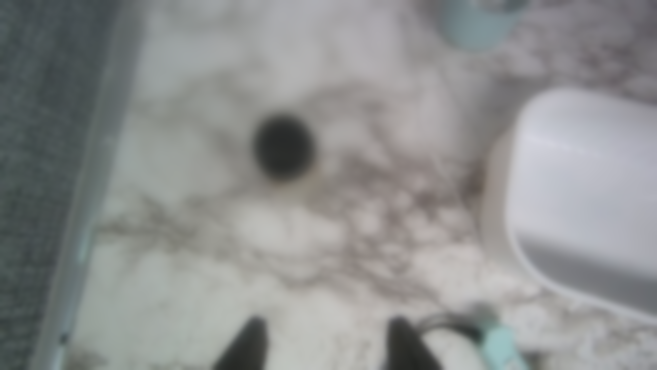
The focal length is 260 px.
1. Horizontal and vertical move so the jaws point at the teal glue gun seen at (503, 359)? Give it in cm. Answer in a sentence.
Lining the jaws up with the teal glue gun seen at (503, 359) requires a translation of 15.1 cm to the right and 13.1 cm down.
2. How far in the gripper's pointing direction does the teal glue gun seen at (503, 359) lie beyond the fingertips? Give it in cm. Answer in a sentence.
Moving straight along its axis, the tool tip reaches the level of the teal glue gun seen at (503, 359) after 6.7 cm.
